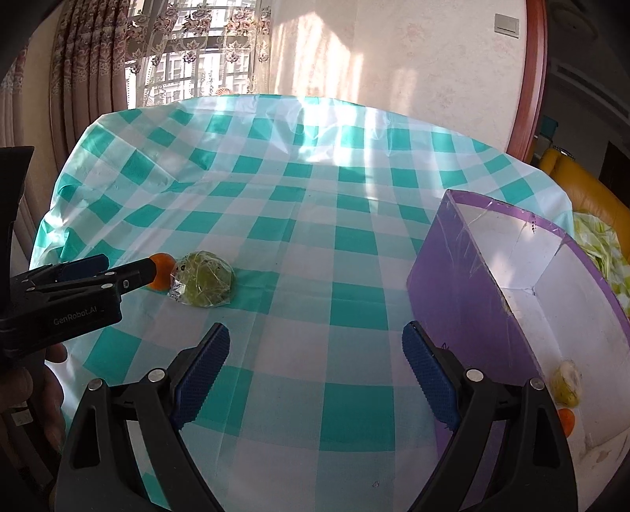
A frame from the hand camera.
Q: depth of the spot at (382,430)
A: 146 millimetres
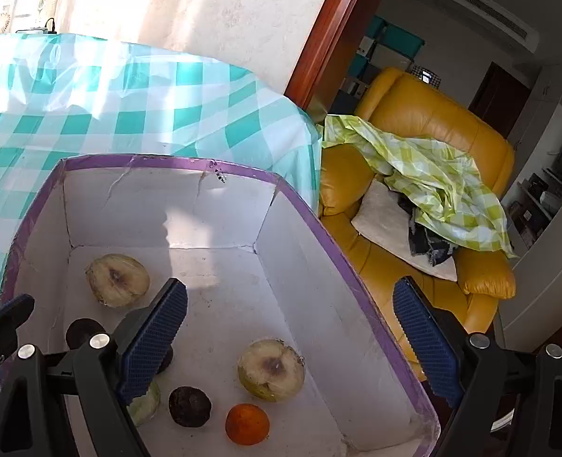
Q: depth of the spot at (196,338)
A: 266 millimetres
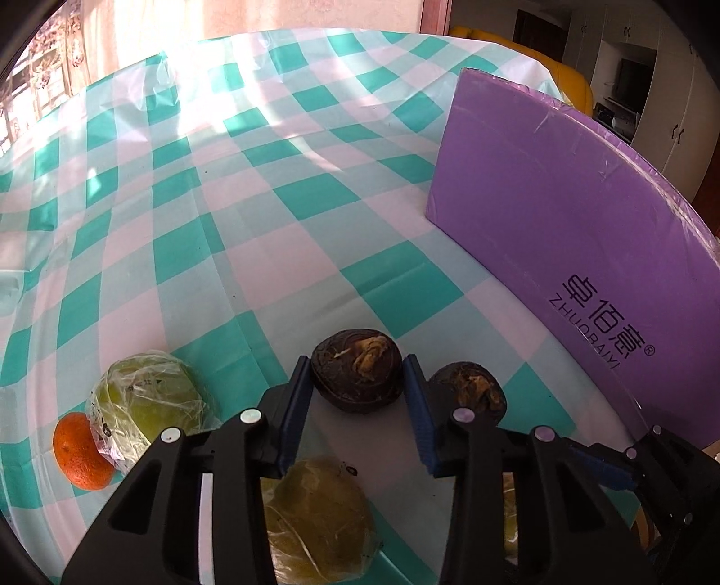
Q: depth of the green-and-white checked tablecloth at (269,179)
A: 234 millimetres
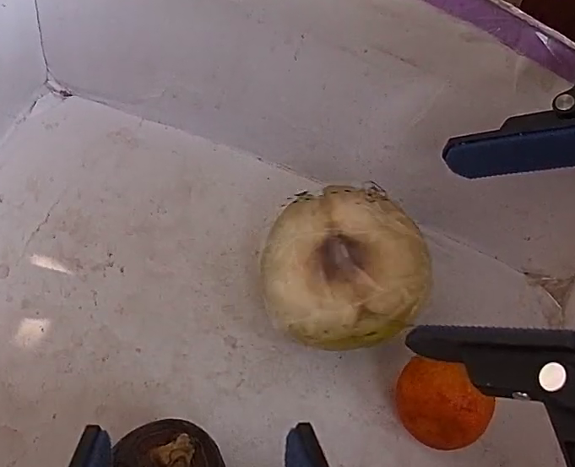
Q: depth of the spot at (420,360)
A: 178 millimetres
